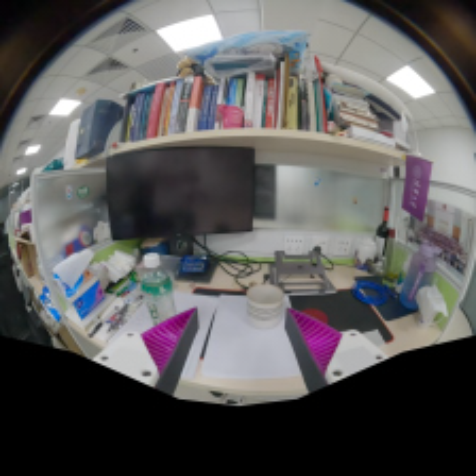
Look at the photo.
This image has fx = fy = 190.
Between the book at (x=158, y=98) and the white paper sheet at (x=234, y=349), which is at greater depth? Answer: Between the white paper sheet at (x=234, y=349) and the book at (x=158, y=98), the one that lies farther from the camera is the book.
